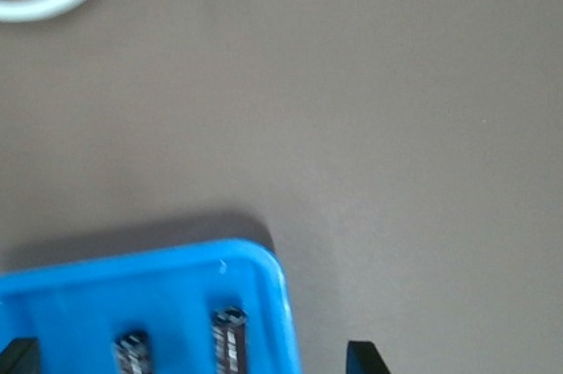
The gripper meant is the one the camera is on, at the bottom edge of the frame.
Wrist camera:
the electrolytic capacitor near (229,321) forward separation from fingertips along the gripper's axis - 23.5 cm
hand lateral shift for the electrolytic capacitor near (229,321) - 1.2 cm to the right
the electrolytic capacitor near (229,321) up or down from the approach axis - down
